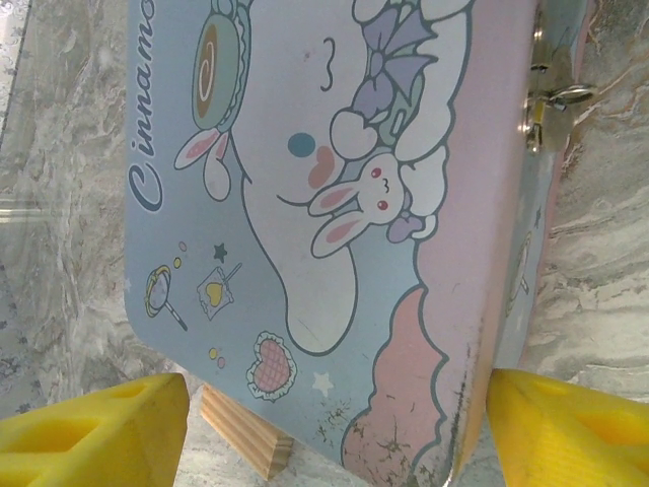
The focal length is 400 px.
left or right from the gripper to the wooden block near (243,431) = left
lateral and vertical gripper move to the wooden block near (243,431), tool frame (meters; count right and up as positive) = -0.047, -0.106
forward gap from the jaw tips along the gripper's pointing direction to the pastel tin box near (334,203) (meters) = 0.013
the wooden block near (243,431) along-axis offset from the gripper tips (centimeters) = 7.5
